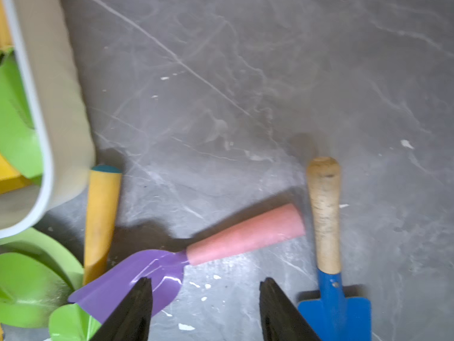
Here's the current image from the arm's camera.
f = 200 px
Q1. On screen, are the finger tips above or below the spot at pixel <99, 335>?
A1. The finger tips appear above the spot at pixel <99, 335> in the picture.

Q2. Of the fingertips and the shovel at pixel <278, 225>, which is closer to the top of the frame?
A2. The shovel at pixel <278, 225> is closer to the top edge than the fingertips.

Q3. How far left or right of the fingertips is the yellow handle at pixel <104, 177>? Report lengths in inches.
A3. About 3.3 inches left, I think.

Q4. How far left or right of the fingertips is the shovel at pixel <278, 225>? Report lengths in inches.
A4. About 2.4 inches right, I think.

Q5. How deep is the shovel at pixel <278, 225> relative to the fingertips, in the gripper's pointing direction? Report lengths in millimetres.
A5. Still 65 millimetres.

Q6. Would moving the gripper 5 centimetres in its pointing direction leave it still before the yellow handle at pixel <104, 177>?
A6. yes

